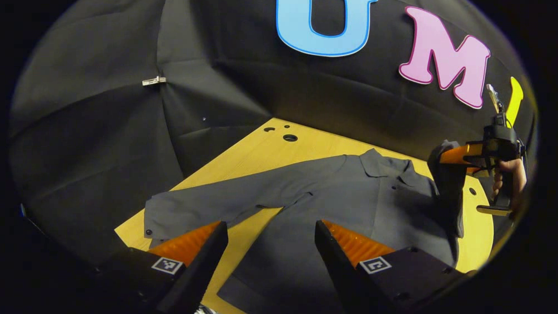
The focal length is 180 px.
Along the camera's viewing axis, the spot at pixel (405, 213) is 341 millimetres out.
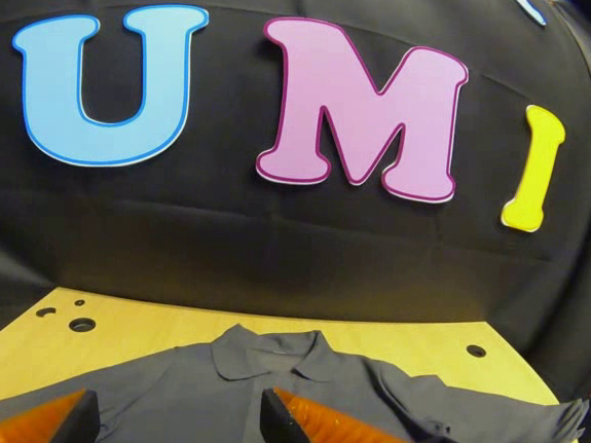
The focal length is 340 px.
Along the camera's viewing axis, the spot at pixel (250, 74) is 441 millimetres out.
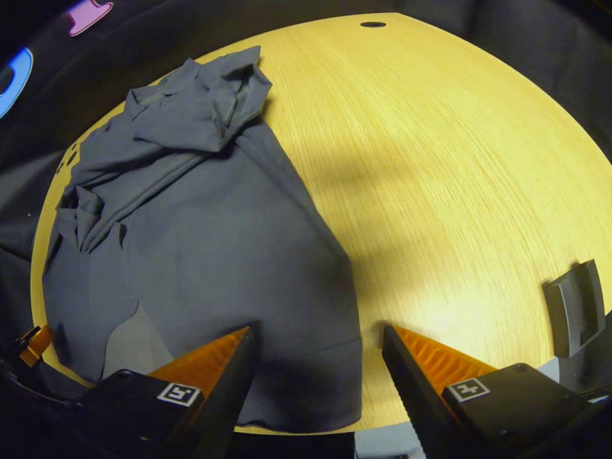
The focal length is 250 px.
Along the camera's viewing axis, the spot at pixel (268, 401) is 131 millimetres out.
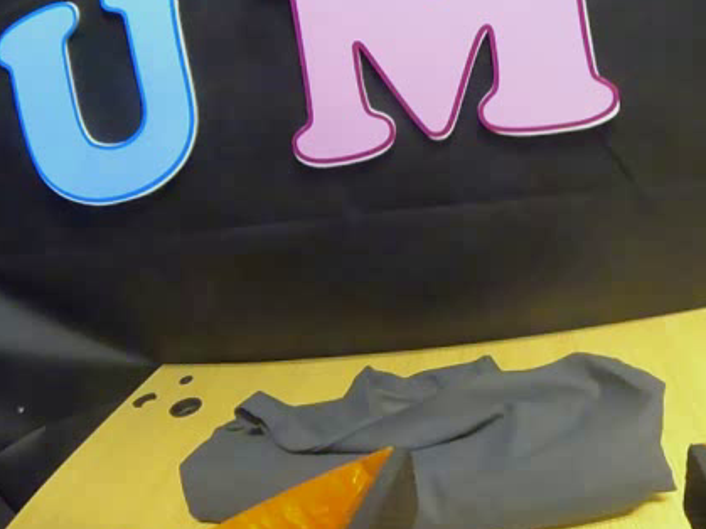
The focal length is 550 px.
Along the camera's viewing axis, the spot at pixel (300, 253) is 688 millimetres out.
